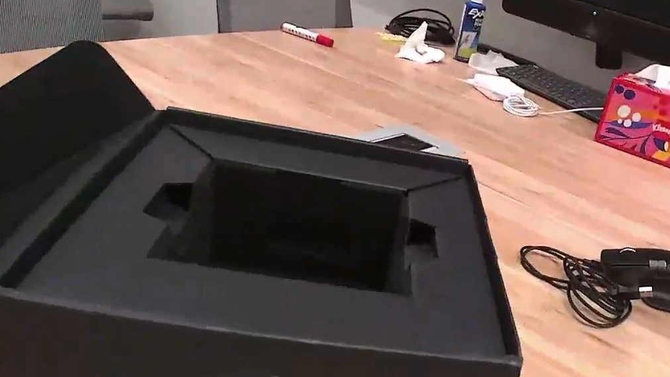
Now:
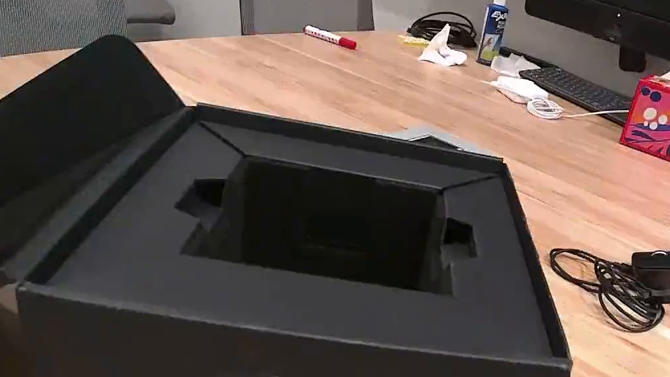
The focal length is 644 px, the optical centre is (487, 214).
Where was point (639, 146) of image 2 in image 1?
[613, 143]
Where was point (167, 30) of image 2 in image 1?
[145, 27]
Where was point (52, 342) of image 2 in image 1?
[24, 344]
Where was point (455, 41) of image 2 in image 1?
[433, 38]
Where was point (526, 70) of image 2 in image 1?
[504, 67]
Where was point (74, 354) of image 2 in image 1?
[45, 355]
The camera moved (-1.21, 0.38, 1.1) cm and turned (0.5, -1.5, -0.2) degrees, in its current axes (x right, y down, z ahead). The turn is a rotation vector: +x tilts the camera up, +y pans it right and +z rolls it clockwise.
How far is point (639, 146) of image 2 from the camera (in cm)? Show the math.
Match in image 1: (613, 143)
Lens distortion: small
Corrected for the turn = (613, 143) rotated by (-0.5, 1.5, 0.2) degrees = (631, 149)
Parallax in x = 631 - 639 = -8 px, too small to triangulate
Estimated depth: about 113.3 cm
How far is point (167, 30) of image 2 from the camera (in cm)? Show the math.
Match in image 1: (145, 27)
Lens distortion: too large to triangulate
Estimated depth: about 244.2 cm
